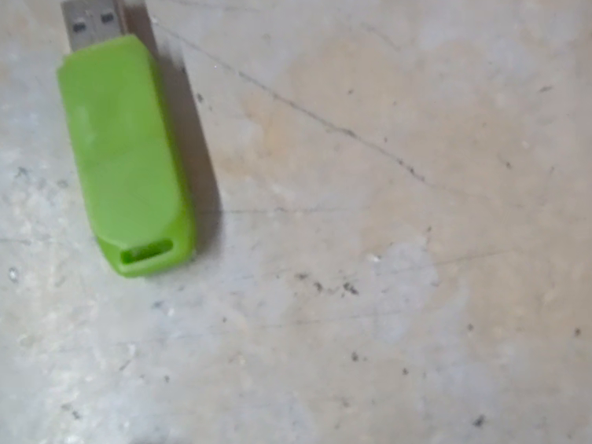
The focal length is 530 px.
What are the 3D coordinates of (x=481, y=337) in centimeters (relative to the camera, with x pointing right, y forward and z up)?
(3.8, 10.2, -2.2)

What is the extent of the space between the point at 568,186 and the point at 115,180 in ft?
0.300

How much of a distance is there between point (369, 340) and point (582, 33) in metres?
0.076

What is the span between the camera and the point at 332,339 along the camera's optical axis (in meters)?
0.107

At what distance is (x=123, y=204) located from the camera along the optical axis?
10.8cm

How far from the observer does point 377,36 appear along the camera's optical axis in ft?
0.389

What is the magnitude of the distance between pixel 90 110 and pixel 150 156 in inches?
0.60

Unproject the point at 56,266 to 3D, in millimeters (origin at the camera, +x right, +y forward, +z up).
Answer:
(-50, 118, -10)

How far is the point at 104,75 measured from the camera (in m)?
0.114

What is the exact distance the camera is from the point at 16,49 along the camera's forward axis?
12.9 cm

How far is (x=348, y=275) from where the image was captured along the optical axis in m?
0.109

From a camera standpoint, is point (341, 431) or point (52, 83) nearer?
point (341, 431)

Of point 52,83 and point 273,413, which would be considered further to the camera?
point 52,83

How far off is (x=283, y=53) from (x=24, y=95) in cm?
5.7

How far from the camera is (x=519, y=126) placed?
11.0 cm

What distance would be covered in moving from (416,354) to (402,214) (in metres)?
0.027

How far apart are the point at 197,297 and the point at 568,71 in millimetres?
90

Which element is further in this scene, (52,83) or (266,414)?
(52,83)

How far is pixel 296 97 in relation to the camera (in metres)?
0.118

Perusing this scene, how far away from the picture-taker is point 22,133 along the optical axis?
4.90 inches

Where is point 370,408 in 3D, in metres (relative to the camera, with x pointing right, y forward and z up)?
(0.016, 0.103, -0.035)
